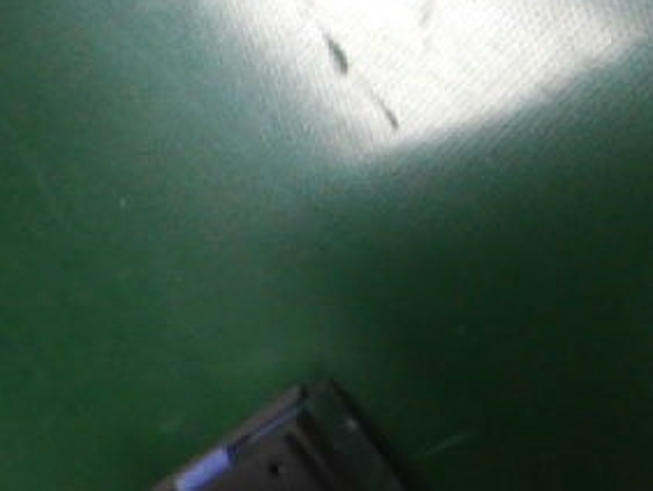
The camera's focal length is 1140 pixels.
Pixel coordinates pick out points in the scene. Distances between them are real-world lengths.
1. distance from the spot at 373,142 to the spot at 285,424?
roughly 4.4 centimeters
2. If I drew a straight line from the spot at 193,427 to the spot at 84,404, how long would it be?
roughly 1.8 centimeters
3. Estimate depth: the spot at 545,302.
roughly 16.8 centimeters
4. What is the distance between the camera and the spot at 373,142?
roughly 17.0 centimeters
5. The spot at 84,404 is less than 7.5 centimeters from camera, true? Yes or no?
no
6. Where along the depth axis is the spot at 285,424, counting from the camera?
roughly 15.5 centimeters
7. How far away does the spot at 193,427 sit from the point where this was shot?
roughly 17.4 centimeters
